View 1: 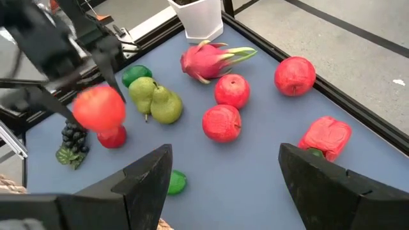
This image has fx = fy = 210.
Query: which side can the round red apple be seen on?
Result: Right.
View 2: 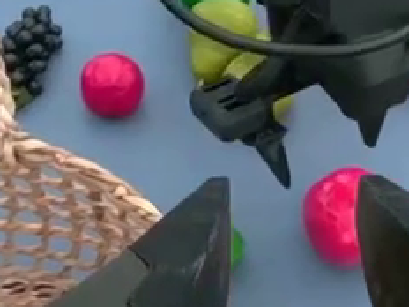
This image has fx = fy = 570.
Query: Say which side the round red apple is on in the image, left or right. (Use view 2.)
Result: Left.
